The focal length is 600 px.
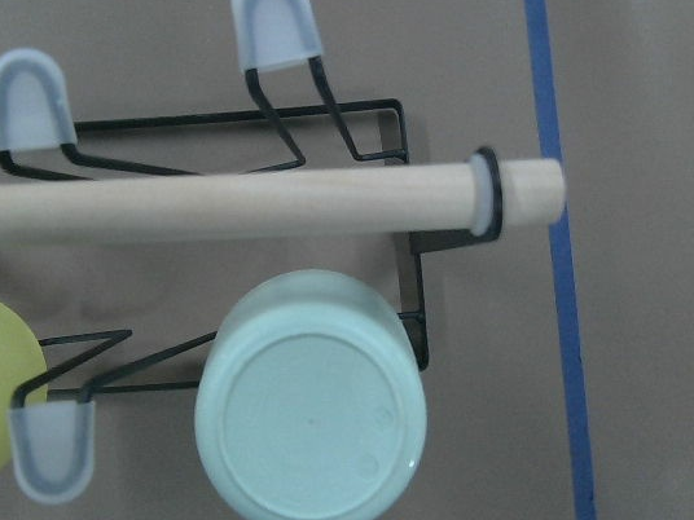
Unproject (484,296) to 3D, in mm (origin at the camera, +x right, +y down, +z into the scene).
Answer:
(69, 18, 304)

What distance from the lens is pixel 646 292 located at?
0.305m

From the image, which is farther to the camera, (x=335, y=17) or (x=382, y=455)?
(x=335, y=17)

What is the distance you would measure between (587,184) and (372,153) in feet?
0.357

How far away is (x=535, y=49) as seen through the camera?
306 millimetres

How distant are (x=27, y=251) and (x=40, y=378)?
0.159 m

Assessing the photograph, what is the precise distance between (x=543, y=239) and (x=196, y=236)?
21.9 cm

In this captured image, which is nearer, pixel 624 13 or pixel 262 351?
pixel 262 351

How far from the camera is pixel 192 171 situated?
0.303 metres

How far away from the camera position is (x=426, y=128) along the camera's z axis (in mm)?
304

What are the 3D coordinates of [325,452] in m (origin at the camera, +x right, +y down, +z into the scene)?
(-0.005, 0.047, 0.146)

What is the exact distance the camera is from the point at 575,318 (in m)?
0.304

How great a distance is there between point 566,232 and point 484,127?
6.6 centimetres

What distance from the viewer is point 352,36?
0.305 m

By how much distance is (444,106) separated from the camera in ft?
0.999

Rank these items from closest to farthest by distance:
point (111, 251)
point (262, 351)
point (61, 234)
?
point (61, 234) → point (262, 351) → point (111, 251)

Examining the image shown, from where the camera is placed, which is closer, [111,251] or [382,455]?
[382,455]

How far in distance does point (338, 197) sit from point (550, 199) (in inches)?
1.73

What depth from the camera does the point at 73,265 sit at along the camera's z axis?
0.988ft

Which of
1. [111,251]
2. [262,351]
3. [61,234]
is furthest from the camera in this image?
[111,251]

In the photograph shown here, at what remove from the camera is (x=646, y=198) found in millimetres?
305

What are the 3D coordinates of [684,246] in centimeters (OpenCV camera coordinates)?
(16.7, -0.7, 30.5)

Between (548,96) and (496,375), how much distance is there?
14.3 centimetres
